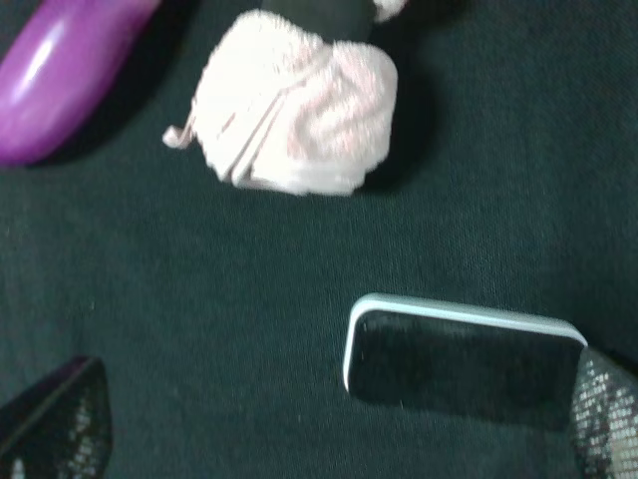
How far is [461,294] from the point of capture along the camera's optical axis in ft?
1.151

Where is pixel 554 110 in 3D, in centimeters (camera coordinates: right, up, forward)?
(12.8, 7.1, 33.5)

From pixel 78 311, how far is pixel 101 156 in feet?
0.309

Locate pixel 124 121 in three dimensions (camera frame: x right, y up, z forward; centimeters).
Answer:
(-11.3, 6.9, 35.2)

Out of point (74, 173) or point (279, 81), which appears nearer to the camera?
point (279, 81)

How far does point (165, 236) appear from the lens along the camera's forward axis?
358 millimetres

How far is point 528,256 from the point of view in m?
0.346

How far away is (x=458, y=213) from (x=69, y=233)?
0.227m

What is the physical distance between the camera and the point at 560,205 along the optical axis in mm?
341

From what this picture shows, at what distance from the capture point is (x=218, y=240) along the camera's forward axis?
35.7cm

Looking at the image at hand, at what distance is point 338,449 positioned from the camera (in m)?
0.367

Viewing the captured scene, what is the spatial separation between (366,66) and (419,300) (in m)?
0.137

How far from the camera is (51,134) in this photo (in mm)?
328

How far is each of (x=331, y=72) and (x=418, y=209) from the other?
4.18 inches

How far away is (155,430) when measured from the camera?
1.223 feet

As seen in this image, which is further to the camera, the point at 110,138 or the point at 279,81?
the point at 110,138

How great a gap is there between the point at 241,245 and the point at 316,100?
0.380ft

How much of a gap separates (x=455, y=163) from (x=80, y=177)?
217mm

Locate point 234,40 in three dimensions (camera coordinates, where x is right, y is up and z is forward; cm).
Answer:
(-3.9, 9.2, 28.0)

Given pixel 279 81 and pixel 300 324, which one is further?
pixel 300 324

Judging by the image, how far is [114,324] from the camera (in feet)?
1.203
